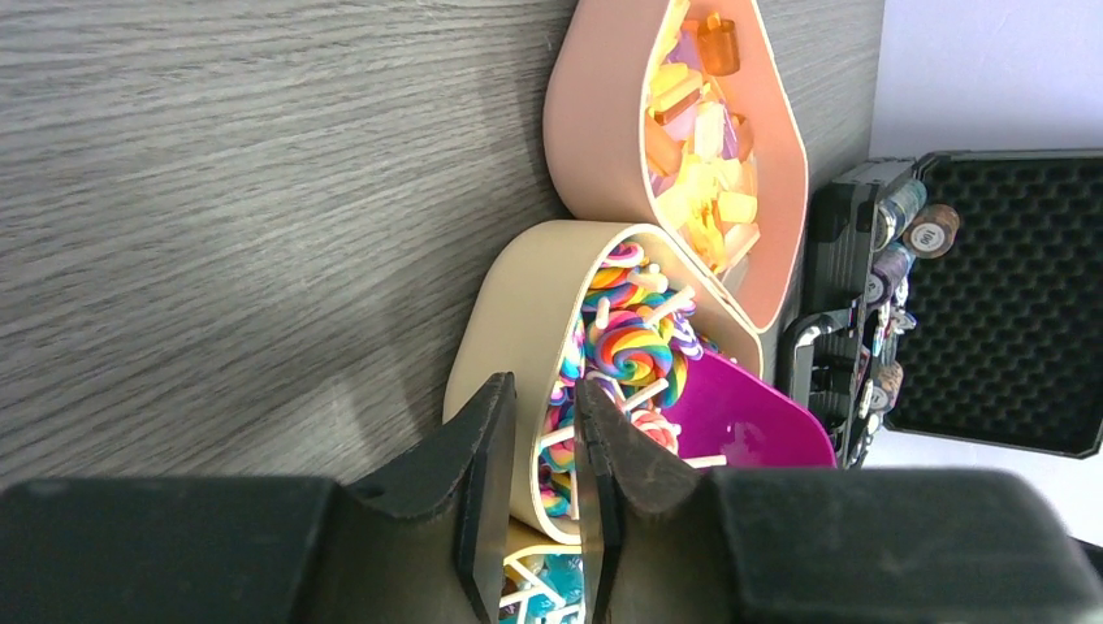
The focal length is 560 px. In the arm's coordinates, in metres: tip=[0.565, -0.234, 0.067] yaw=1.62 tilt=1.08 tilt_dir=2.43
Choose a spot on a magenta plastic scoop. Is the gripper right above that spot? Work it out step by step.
Magenta plastic scoop: pixel (740, 421)
Where the gripper would land: (536, 381)
Gap right in the picture ≈ 0.147 m
Gap up in the picture ≈ -0.053 m
Picture right, in the arm's axes = (cos(yaw), sin(yaw)) = (cos(1.62), sin(1.62)) = (-0.049, 0.999)
Picture up, in the arm's axes = (-sin(yaw), cos(yaw)) = (-0.999, -0.049)
Move = gap right · picture right + gap up · picture up = 0.147 · (-0.049, 0.999) + (-0.053) · (-0.999, -0.049) = (0.046, 0.149) m
New position = tip + move = (0.565, -0.234) + (0.046, 0.149) = (0.611, -0.085) m
Distance to move = √(0.046² + 0.149²) = 0.156 m
Lined up (within 0.02 m)? 0.156 ≥ 0.02, so no
